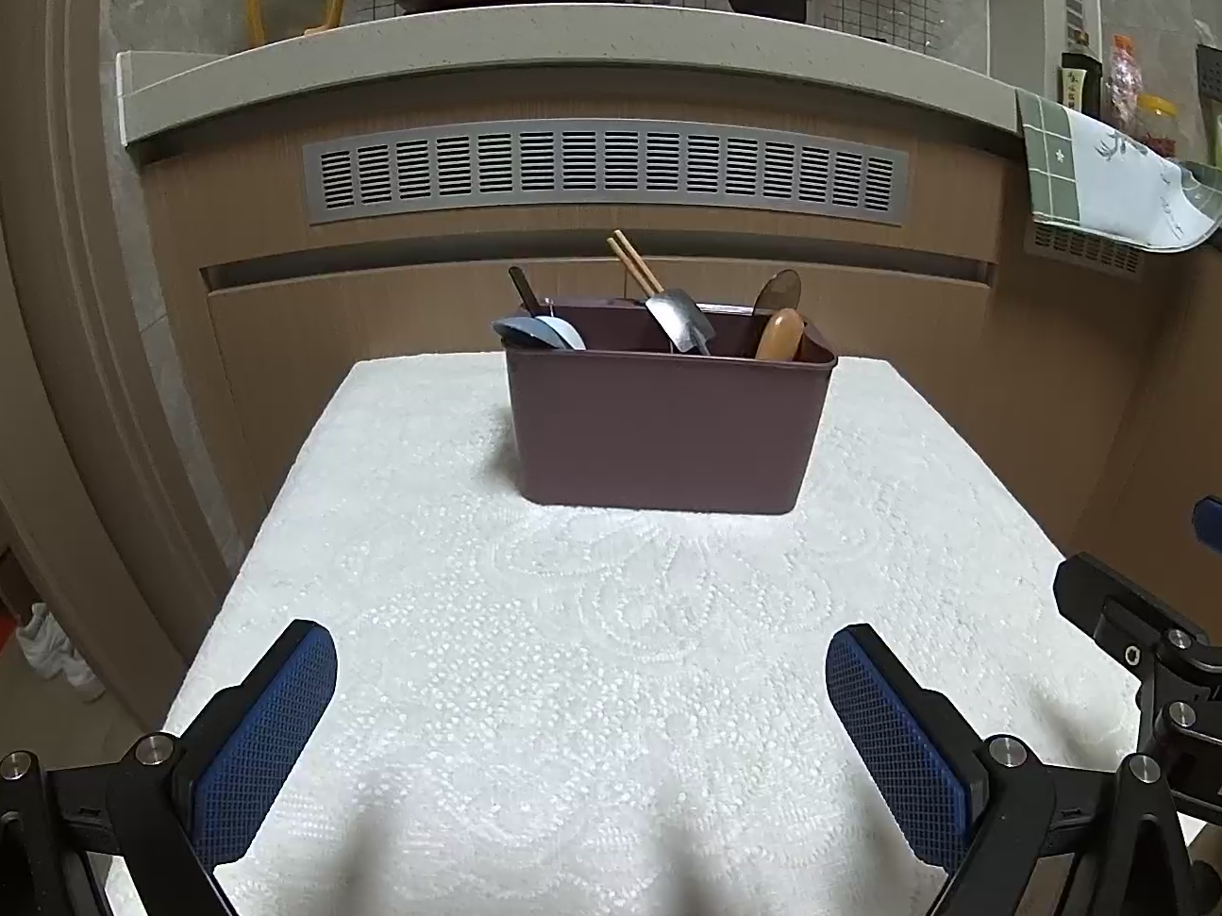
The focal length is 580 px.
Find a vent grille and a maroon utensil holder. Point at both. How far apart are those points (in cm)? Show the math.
Vent grille: at (490, 160), depth: about 46.7 cm
Maroon utensil holder: at (621, 421), depth: about 32.3 cm
Difference across the image: about 26.3 cm
Depth difference = 46.7 - 32.3 = 14.4 cm
Straight-line distance = sqrt(difference across the image^2 + depth difference^2) = sqrt(26.3^2 + 14.4^2) = 30.0 cm
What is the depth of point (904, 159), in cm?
46.5
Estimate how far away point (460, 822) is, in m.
0.189
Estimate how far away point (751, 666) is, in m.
0.254
